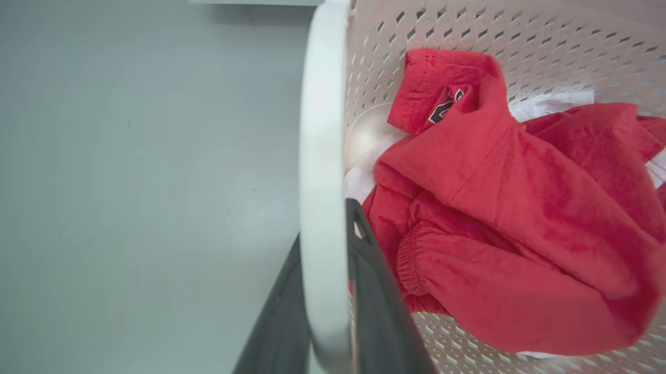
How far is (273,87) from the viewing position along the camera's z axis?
0.206 m

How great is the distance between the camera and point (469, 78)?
158 millimetres

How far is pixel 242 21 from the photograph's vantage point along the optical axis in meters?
0.208

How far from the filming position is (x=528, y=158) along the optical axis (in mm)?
143

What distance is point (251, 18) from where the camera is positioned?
0.687ft
